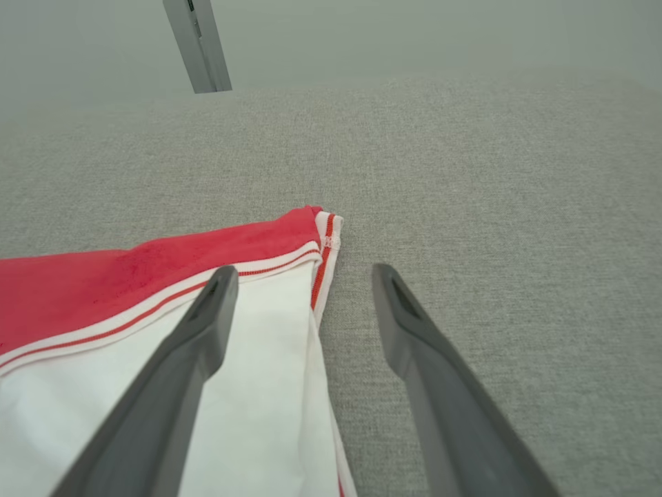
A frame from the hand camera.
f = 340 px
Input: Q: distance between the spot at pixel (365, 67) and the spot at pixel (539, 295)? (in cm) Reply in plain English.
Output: The spot at pixel (365, 67) and the spot at pixel (539, 295) are 55.1cm apart.
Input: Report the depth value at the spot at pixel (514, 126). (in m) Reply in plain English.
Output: Along the camera's viewing axis, the spot at pixel (514, 126) is 0.261m out.
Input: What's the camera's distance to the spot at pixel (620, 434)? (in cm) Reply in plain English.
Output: The distance between the lens and the spot at pixel (620, 434) is 13.2cm.
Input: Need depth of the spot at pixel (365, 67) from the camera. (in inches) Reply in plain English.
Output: The spot at pixel (365, 67) sits 23.7in from the camera.
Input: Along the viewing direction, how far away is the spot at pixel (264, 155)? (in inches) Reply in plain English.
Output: The range from the camera to the spot at pixel (264, 155) is 9.6in.
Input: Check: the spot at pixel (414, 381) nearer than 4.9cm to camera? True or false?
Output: false
